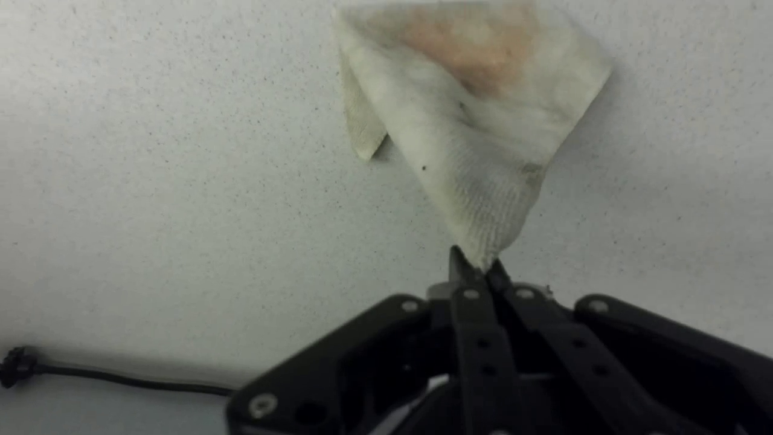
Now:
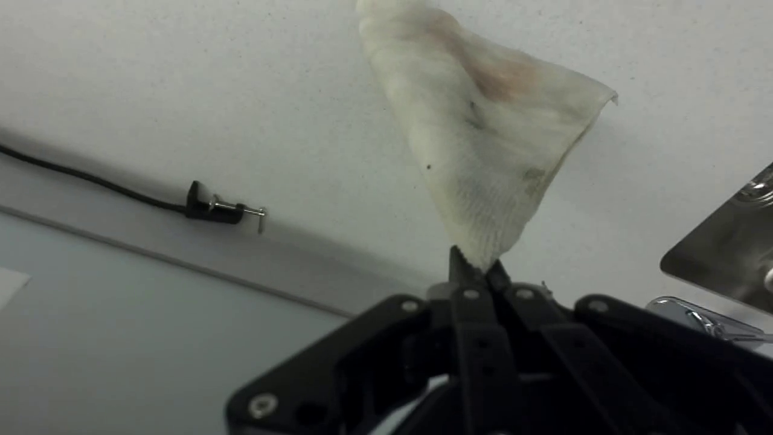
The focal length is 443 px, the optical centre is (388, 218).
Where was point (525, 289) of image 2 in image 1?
on the gripper
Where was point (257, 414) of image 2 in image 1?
on the gripper
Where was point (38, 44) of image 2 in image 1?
[133, 259]
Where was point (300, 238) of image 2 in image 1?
hidden
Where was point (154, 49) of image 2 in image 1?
[247, 229]
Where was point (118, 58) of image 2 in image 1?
[212, 250]
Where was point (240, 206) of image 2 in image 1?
hidden
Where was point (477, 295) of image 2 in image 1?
on the gripper
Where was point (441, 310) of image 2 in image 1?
on the gripper
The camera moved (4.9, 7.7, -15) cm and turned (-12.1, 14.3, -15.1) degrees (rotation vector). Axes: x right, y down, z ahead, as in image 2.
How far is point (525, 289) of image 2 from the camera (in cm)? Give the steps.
Match in image 1: it moves with the camera, so can't triangulate
Depth by eye ≈ 12.9 cm
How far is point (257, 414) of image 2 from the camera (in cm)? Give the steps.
Match in image 1: it moves with the camera, so can't triangulate
Depth by eye ≈ 8.4 cm
